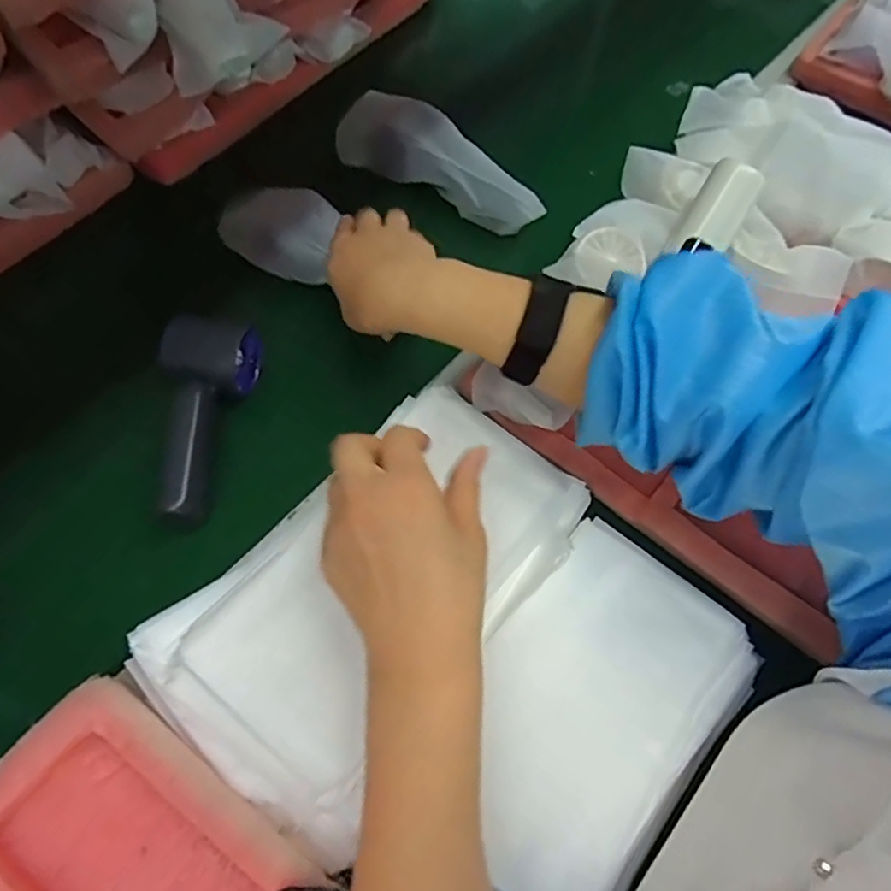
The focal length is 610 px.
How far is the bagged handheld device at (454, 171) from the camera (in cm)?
55.2
